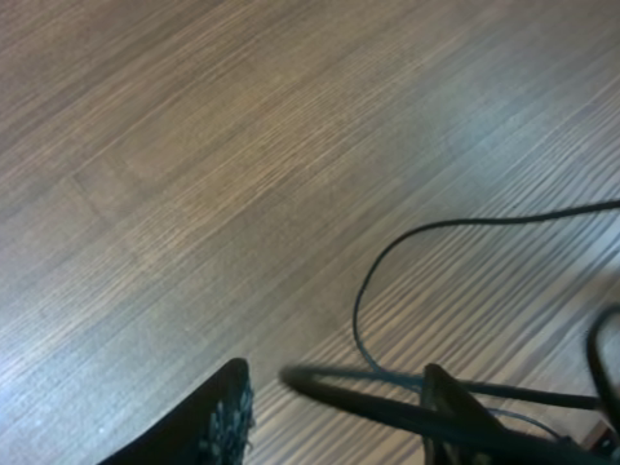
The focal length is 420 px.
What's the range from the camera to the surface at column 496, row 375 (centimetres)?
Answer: 34.6
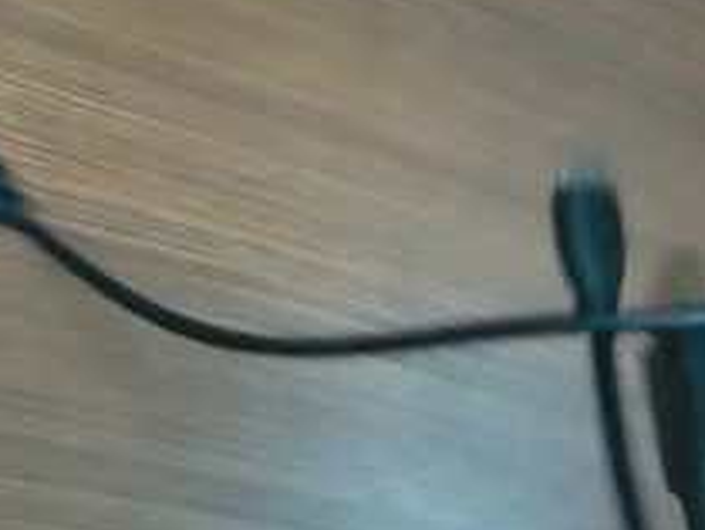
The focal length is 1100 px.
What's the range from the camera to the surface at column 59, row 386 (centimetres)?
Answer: 32.6
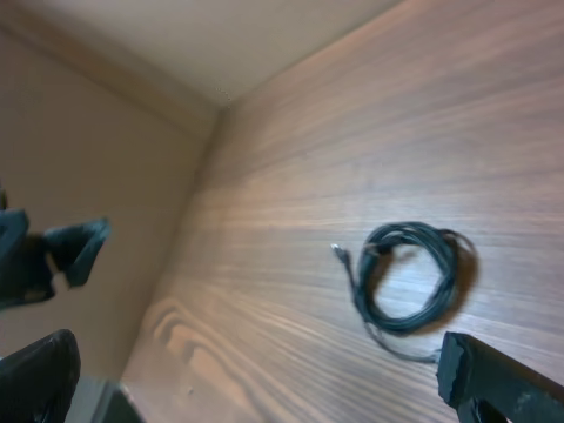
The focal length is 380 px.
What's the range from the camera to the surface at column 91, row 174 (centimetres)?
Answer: 91.1
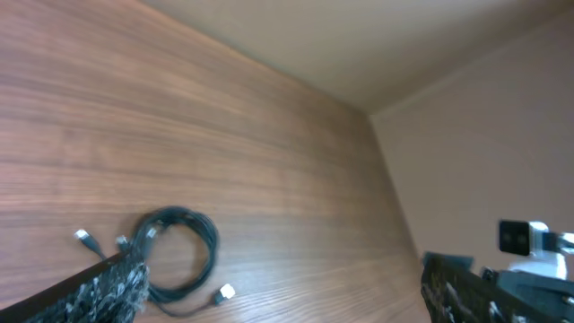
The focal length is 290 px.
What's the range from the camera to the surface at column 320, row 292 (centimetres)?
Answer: 54.8
